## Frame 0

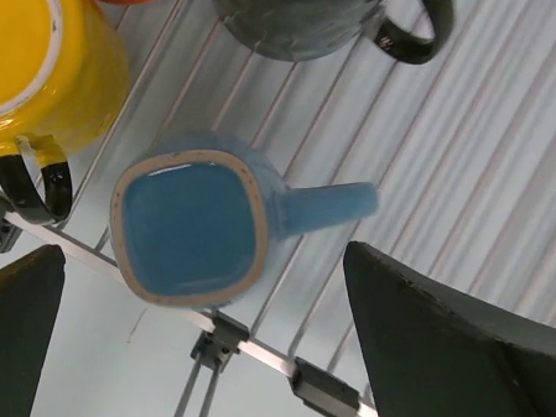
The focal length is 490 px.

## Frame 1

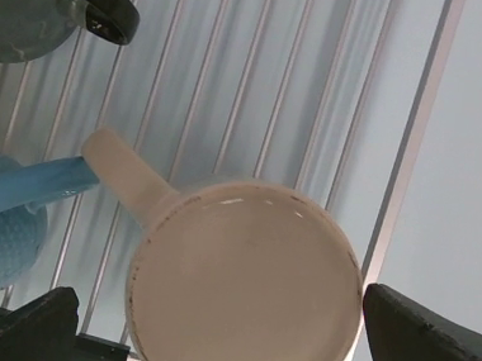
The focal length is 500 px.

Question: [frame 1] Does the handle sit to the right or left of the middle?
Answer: left

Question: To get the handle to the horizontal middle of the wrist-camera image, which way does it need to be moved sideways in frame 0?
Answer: left

